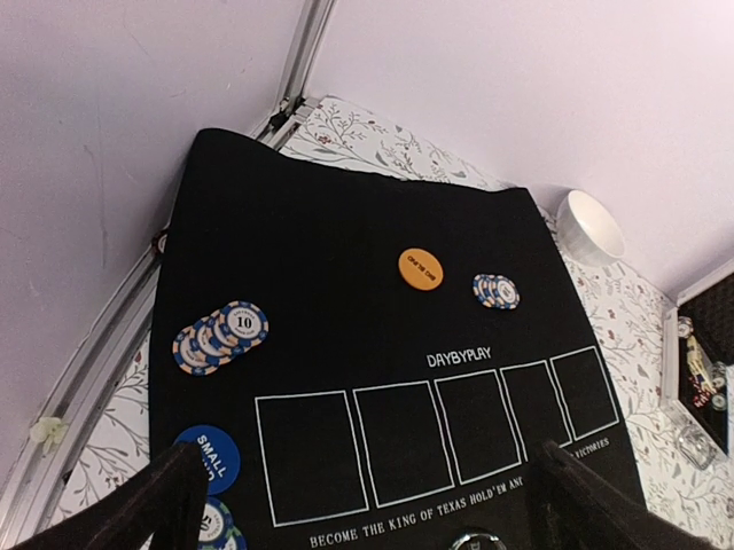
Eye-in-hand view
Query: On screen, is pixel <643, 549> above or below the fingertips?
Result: Below
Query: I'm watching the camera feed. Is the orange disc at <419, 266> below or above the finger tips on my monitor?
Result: Above
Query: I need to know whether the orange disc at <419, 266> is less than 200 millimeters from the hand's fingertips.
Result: No
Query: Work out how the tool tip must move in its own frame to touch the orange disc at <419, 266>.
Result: 55 millimeters to the right / 78 millimeters down / 294 millimeters forward
